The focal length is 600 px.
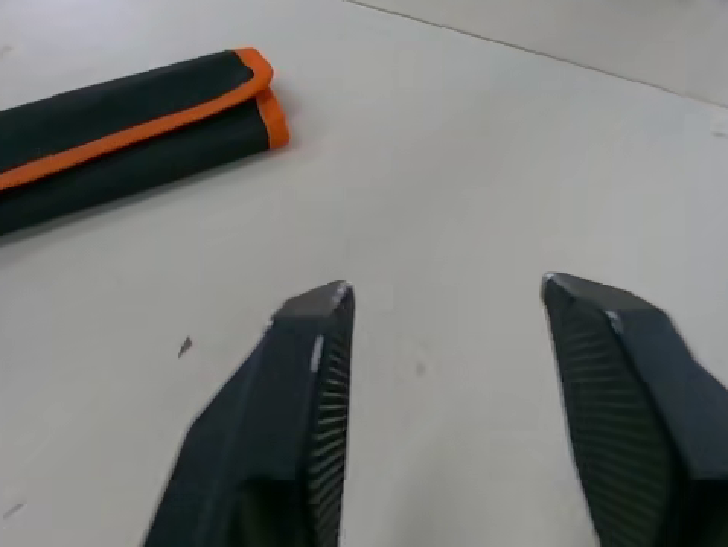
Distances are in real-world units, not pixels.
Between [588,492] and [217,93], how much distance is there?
22.8 cm

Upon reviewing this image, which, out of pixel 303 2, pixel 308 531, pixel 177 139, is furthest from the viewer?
pixel 303 2

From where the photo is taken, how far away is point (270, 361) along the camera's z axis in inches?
2.79

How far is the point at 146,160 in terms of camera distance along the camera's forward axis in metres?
0.245

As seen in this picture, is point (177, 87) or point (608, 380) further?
point (177, 87)

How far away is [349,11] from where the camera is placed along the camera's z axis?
332mm

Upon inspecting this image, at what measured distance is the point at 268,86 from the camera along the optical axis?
0.869 ft

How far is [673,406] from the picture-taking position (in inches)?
2.38

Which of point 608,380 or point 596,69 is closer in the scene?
point 608,380

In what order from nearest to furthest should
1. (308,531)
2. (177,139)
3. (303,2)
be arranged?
(308,531) → (177,139) → (303,2)

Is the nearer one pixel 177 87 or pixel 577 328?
pixel 577 328

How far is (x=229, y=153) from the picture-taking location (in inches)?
9.80

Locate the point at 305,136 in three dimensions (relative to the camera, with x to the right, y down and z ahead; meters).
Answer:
(-0.025, -0.058, 0.253)

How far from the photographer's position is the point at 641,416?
0.206 feet

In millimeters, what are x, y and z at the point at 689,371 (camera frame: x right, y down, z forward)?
(36, 11, 64)

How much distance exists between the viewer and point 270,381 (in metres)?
0.068

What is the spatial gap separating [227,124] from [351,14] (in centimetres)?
12.3

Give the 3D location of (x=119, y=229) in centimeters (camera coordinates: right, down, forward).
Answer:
(-9.5, -1.7, 23.6)

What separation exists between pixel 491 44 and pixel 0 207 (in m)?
0.227

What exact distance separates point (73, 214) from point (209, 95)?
0.074m

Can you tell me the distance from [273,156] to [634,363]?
20.3 centimetres

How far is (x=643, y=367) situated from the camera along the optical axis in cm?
6.5

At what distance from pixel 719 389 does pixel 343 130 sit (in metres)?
0.208
